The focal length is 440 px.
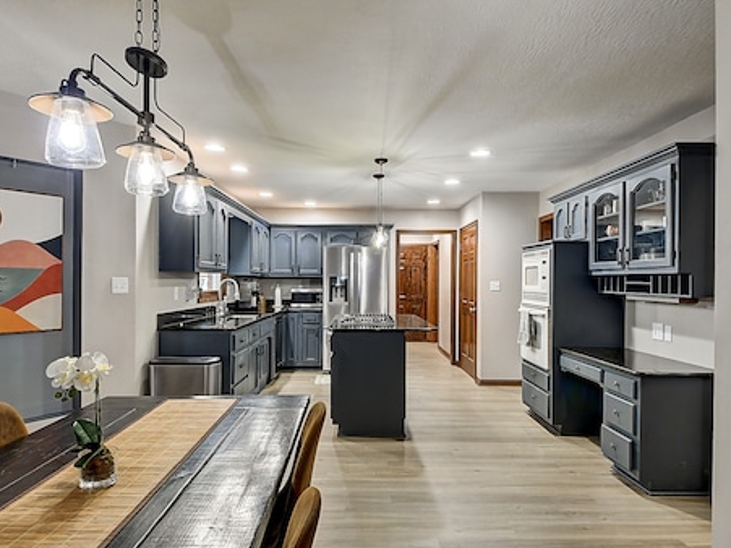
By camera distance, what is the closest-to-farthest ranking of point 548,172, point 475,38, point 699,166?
point 475,38 → point 699,166 → point 548,172

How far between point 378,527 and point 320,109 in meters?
2.62

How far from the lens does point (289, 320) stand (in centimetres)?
667

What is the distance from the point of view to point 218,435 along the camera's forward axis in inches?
70.8

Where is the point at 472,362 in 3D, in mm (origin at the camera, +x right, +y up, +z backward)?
(1518, -1252, -6289)

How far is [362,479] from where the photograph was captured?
10.1ft

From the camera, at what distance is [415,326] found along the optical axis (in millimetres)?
4219

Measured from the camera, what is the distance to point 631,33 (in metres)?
2.09

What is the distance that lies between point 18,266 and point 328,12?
271cm

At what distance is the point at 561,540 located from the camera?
7.77ft

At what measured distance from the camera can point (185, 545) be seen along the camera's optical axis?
3.45 ft

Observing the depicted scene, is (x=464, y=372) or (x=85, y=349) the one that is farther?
(x=464, y=372)

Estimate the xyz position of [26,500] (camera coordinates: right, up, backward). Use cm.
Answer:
(-94, -63, -125)

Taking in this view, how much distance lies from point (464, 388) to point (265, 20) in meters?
4.83

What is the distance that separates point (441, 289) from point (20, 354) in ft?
22.1

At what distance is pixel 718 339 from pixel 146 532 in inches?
64.4

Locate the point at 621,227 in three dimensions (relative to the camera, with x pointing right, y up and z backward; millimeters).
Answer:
(1969, 355, -3397)

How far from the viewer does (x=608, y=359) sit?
3.40m

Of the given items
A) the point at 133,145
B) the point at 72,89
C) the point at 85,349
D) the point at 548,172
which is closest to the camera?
the point at 72,89

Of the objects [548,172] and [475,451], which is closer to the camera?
[475,451]

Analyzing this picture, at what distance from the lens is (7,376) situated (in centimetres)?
305

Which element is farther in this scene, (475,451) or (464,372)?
(464,372)

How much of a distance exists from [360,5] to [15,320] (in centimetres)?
302
